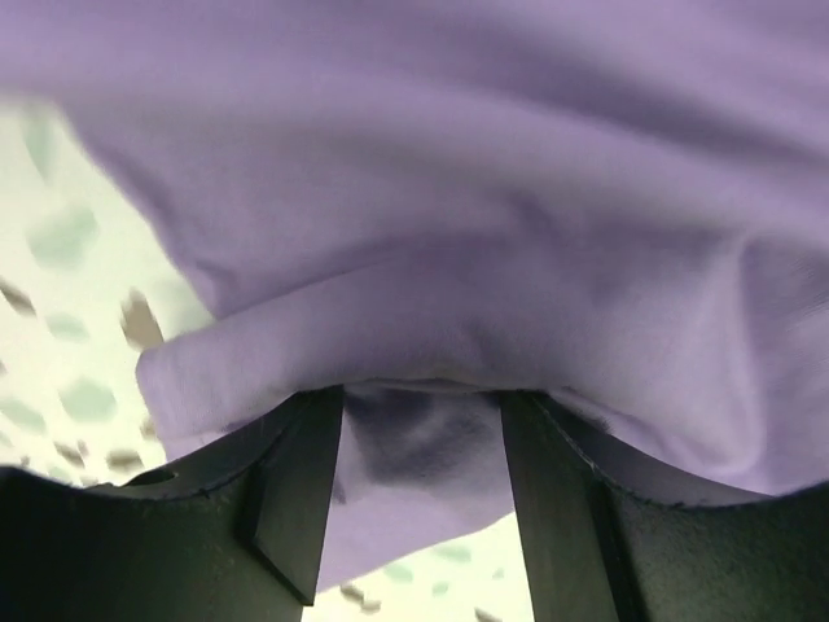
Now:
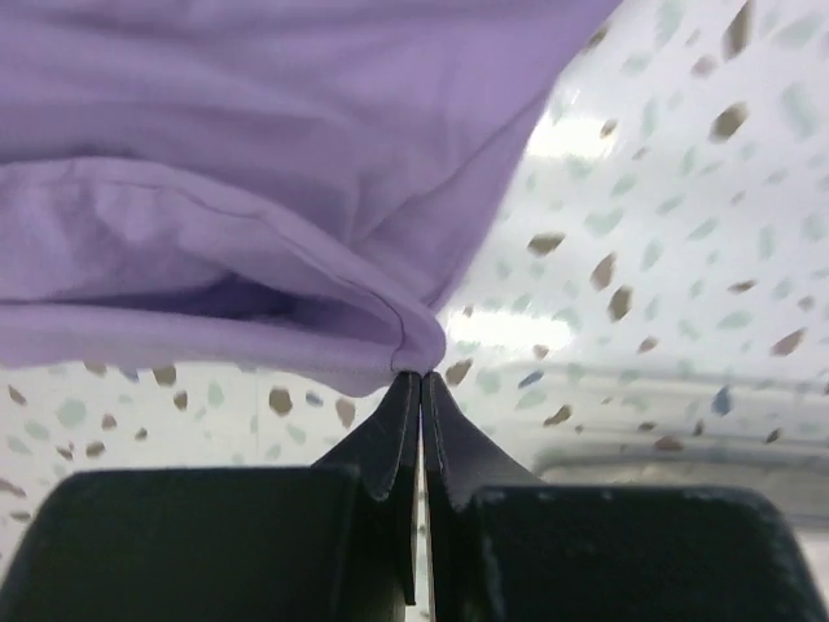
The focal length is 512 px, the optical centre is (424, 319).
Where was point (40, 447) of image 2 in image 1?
[24, 436]
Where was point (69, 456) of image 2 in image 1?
[74, 458]
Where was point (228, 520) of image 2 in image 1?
on the gripper
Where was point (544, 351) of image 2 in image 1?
out of view
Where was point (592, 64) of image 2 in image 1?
out of view
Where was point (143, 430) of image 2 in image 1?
hidden
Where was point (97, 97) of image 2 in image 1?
out of view
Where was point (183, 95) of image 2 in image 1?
out of view
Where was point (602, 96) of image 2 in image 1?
out of view
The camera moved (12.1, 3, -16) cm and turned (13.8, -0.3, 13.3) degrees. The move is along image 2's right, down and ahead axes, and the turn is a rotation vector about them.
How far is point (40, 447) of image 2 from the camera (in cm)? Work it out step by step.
Same point in image 1: (24, 436)
Lens distortion: small
Without the rotation = (24, 436) rotated by (-13.8, 0.3, -13.3) degrees = (39, 678)
Parallax in y = 678 - 447 = 231 px
Pixels from centre = 678 - 319 = 359 px
Depth = (focal length * move down - pixels from centre * move ahead) / parallax = (512 * 3 - 359 * (-16)) / 231 = (1536 - (-5744)) / 231 = 7280 / 231 = 31.5 cm
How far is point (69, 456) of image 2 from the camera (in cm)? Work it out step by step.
Same point in image 1: (74, 458)
Lens distortion: small
Without the rotation = (74, 458) rotated by (-13.8, 0.3, -13.3) degrees = (96, 691)
Parallax in y = 691 - 456 = 235 px
Pixels from centre = 691 - 319 = 372 px
Depth = (focal length * move down - pixels from centre * move ahead) / parallax = (512 * 3 - 372 * (-16)) / 235 = (1536 - (-5952)) / 235 = 7488 / 235 = 31.9 cm
